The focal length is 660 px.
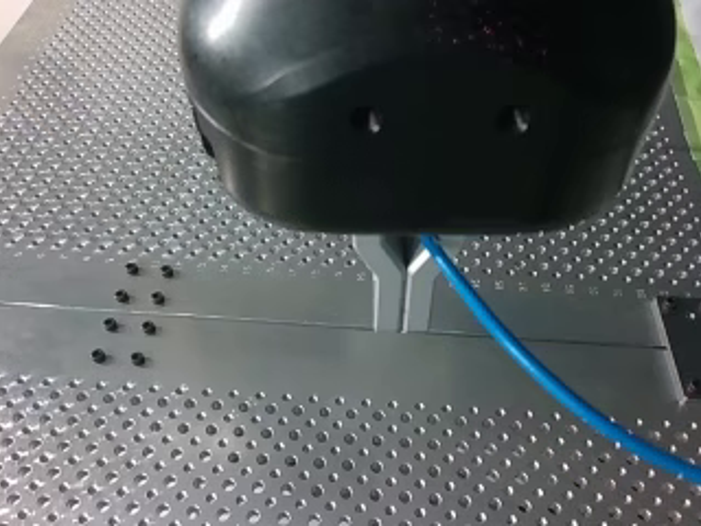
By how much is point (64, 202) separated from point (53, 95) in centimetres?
17.9

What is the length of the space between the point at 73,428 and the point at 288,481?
0.525ft

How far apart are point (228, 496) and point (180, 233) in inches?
10.11

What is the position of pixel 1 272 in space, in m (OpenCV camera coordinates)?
(-0.298, 0.009, 0.571)

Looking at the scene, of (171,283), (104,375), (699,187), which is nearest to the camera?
(104,375)

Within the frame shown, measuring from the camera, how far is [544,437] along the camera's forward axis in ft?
1.56

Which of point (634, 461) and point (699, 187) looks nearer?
point (634, 461)

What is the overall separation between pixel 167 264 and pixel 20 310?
12.1 centimetres

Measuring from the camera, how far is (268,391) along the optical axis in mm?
498

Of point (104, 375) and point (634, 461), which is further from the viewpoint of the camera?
point (104, 375)

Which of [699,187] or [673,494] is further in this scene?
[699,187]

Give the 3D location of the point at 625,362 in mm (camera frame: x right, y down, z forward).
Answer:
(216, 78, 522)

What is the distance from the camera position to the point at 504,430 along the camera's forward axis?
479 mm

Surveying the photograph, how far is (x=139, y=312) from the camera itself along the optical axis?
0.55m

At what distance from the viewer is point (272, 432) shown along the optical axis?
47.7 cm

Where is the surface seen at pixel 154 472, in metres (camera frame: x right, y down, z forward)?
(-0.134, 0.143, 0.454)

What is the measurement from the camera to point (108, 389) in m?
0.50

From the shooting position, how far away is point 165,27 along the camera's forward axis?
0.84 meters

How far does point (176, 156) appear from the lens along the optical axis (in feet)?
2.23

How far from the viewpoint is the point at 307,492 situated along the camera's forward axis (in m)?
0.45

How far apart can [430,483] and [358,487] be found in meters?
0.05

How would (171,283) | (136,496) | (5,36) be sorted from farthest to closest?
1. (5,36)
2. (171,283)
3. (136,496)

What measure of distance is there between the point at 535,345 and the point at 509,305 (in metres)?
0.04
